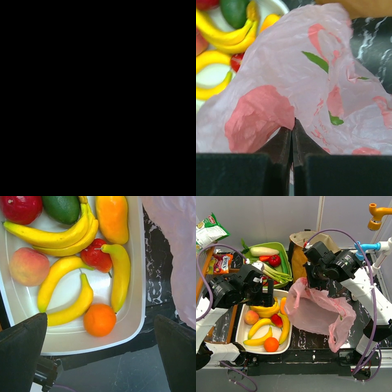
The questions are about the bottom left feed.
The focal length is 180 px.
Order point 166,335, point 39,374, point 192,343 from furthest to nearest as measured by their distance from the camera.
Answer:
point 39,374 > point 166,335 > point 192,343

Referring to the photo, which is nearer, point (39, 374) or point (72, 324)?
point (39, 374)

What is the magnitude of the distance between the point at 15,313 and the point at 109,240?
24.5cm

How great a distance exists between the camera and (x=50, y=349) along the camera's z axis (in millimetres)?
425

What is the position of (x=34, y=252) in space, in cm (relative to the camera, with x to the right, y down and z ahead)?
(-12.0, -7.8, 34.6)

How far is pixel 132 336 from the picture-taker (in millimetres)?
399

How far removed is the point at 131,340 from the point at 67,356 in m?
0.178

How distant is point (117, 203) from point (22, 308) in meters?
0.295

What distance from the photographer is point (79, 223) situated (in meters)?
0.339

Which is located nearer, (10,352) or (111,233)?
(10,352)

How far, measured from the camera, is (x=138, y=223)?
34.4 cm

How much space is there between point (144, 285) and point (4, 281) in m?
0.270

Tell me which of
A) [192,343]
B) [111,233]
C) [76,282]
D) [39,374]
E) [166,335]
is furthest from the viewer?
[76,282]

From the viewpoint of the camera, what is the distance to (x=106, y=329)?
0.397 metres

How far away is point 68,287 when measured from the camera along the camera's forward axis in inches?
16.93

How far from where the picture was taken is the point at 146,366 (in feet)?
1.711

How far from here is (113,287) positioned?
426mm

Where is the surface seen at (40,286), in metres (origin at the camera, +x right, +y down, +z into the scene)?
(-0.131, -0.018, 0.415)

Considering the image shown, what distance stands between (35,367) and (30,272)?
23.9 centimetres

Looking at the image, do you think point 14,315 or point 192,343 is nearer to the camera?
point 192,343

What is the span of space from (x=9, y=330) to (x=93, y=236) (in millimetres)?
287

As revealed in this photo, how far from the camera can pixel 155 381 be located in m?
0.540

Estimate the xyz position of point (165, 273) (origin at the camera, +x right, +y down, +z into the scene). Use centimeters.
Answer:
(17.1, -5.3, 45.6)
